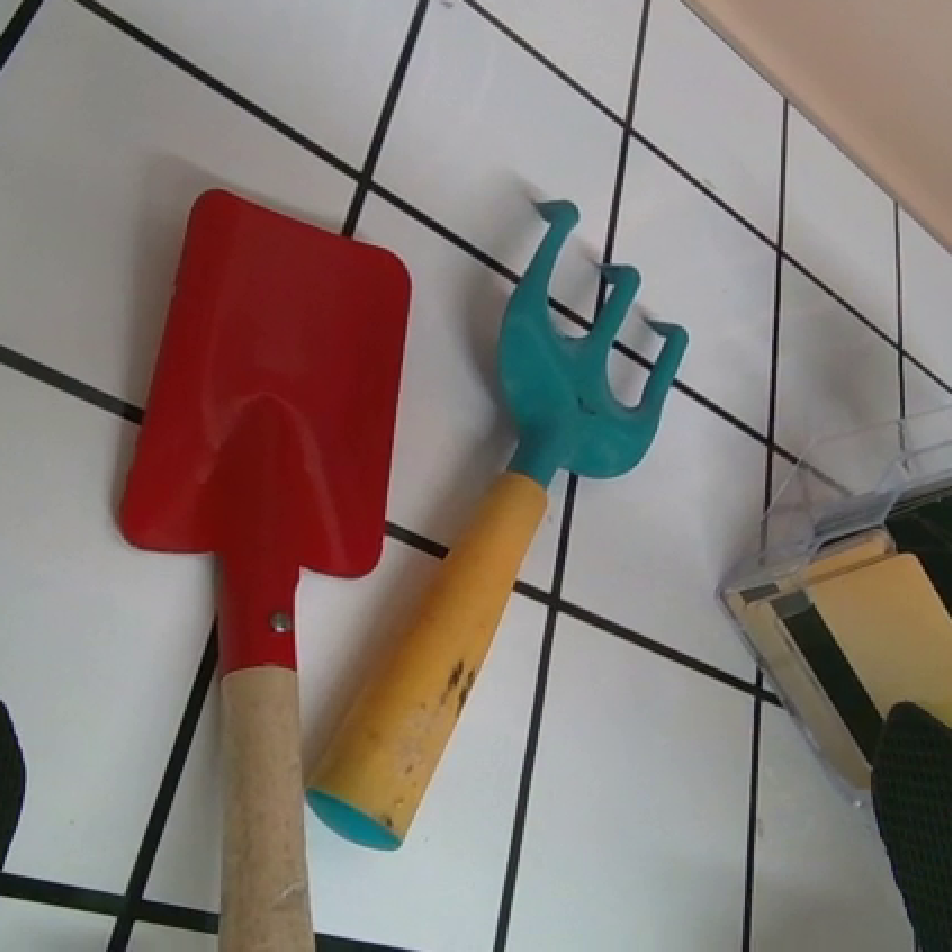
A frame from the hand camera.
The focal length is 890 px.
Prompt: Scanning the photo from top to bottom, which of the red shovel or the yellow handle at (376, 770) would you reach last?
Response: The yellow handle.

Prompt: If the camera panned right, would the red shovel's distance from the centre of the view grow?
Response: Yes.

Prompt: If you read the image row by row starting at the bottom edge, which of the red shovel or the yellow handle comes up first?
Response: The yellow handle.

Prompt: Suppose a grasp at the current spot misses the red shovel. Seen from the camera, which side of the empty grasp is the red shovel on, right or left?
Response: Left.

